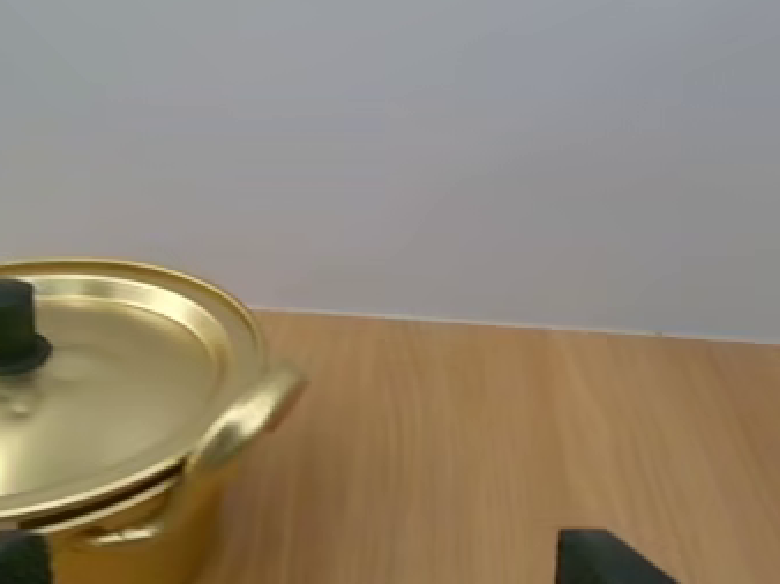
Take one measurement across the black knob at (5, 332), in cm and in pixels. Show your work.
Actual span ≈ 3.3 cm
Opposite edges: (2, 279), (9, 376)
Span in the image = √((9 − 2)² + (376 − 279)²) = 97 px
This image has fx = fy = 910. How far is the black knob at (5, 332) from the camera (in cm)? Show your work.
Depth = focal length × actual span ÷ span in the image = 910 × 3.3 ÷ 97 = 31.0 cm
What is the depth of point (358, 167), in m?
0.474
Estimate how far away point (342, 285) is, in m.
0.509
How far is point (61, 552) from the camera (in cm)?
26.5
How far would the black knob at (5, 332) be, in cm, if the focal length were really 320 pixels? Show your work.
Depth = focal length × actual span ÷ span in the image = 320 × 3.3 ÷ 97 = 10.9 cm
